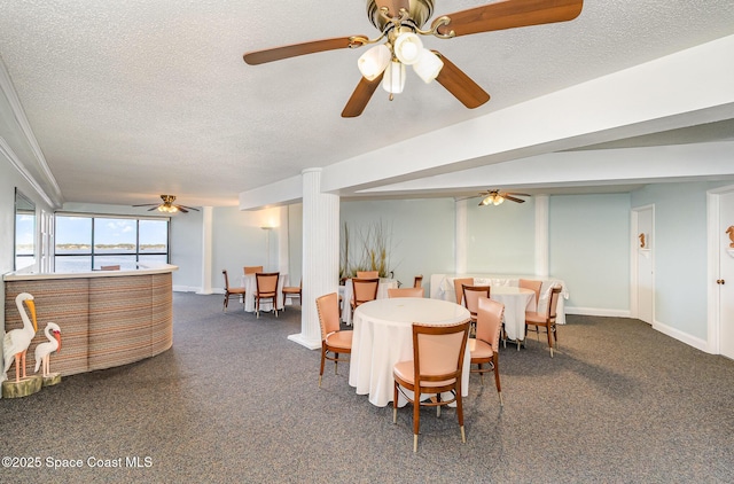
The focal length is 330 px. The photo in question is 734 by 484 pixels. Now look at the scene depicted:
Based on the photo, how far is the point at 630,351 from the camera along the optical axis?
14.6 feet

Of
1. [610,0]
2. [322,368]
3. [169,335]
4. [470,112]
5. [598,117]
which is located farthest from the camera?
[169,335]

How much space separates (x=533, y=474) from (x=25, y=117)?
15.7 ft

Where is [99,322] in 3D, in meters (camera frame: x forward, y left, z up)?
(3.85, 3.08, -0.93)

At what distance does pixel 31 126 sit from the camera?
3.12 m

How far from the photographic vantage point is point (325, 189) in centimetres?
478

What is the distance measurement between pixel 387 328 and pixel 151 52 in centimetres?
247

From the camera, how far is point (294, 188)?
558 cm

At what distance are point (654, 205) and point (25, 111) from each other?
27.2 feet

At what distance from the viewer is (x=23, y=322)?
3.35 meters

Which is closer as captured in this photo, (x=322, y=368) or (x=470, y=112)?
(x=470, y=112)

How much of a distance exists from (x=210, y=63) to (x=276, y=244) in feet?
24.4

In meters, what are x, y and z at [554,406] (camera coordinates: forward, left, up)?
(2.95, -1.65, -1.45)

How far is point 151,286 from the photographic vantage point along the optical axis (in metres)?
4.27

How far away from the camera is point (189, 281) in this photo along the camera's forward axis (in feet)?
32.7

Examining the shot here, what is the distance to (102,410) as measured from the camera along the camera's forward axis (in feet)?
9.57

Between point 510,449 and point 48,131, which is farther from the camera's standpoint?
point 48,131

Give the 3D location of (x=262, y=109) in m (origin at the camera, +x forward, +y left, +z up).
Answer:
(2.80, 0.88, 1.11)

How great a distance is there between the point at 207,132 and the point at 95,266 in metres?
8.60

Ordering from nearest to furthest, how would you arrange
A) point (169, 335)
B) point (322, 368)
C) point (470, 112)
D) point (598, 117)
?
point (598, 117) < point (470, 112) < point (322, 368) < point (169, 335)

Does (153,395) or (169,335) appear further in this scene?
(169,335)

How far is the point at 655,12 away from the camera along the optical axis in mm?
1598

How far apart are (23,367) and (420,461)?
3.84 m
